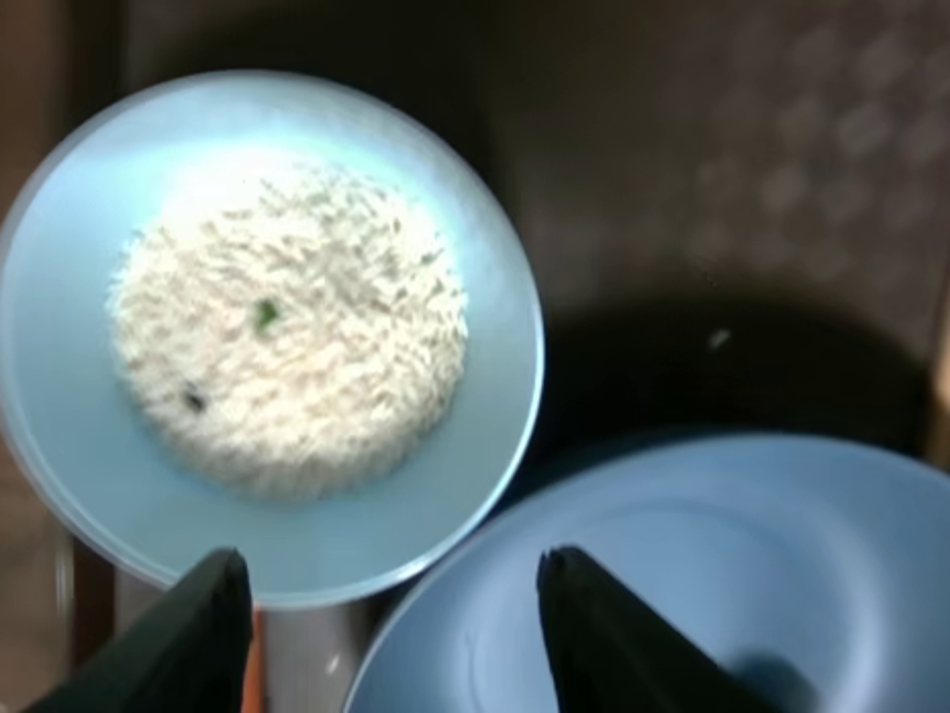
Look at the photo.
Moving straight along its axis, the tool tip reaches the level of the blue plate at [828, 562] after 8.2 cm.
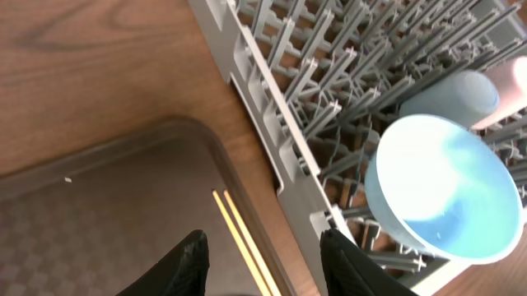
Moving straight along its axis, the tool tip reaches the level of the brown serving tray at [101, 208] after 14.3 cm.
